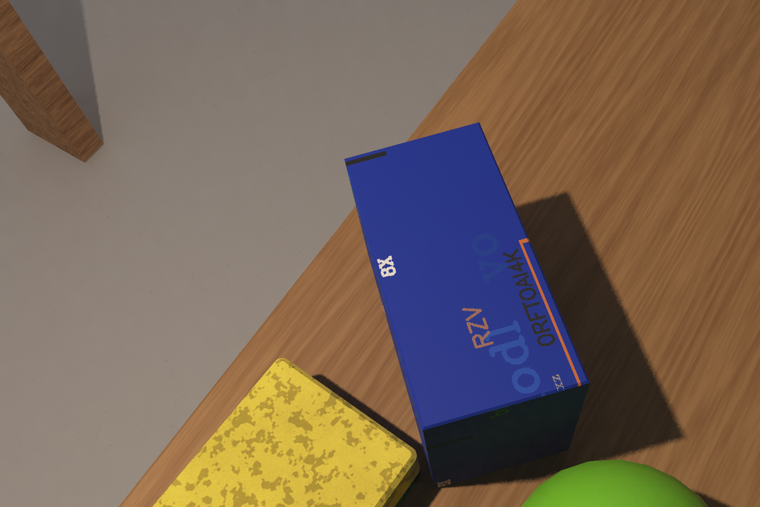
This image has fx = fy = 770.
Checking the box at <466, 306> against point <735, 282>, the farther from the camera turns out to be point <735, 282>.
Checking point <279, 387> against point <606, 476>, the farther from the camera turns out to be point <279, 387>.
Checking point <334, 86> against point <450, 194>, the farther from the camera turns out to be point <334, 86>.
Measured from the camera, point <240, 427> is 31.7cm away.
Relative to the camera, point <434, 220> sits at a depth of 29.8cm.
